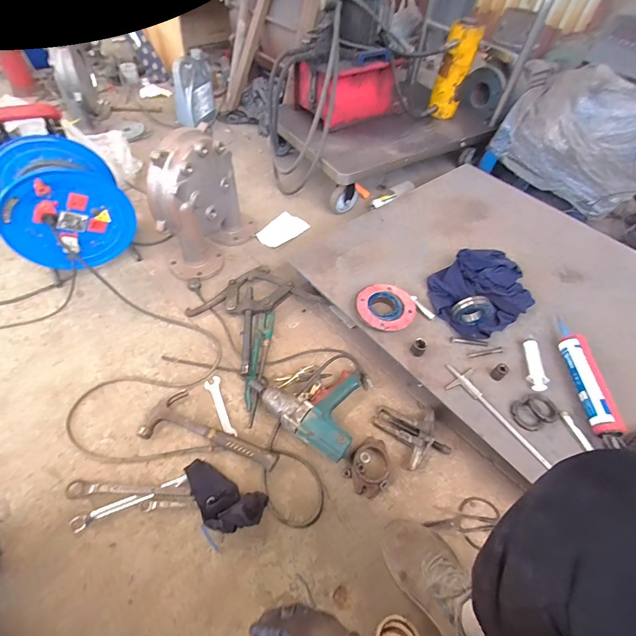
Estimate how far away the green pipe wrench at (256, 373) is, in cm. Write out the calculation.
Edge pixels: (267, 313), (249, 428)
True size parallel to the image plane: about 30.9 cm
Apparent size = sqrt((267 - 249)^2 + (428 - 313)^2) = 116 px
Focal length: about 340 px
Distance from the camera = focal length * true size / apparent size = 340 * 30.9 / 116 = 90.6 cm
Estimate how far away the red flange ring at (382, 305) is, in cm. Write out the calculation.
Edge pixels: (355, 307), (416, 307)
True size parallel to the image plane: about 16.3 cm
Apparent size = 416 - 355 = 61 px
Distance from the camera = focal length * true size / apparent size = 340 * 16.3 / 61 = 90.9 cm
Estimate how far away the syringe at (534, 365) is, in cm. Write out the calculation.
Edge pixels: (525, 340), (542, 392)
True size parallel to the image plane: about 13.7 cm
Apparent size = sqrt((542 - 525)^2 + (392 - 340)^2) = 55 px
Distance from the camera = focal length * true size / apparent size = 340 * 13.7 / 55 = 84.7 cm
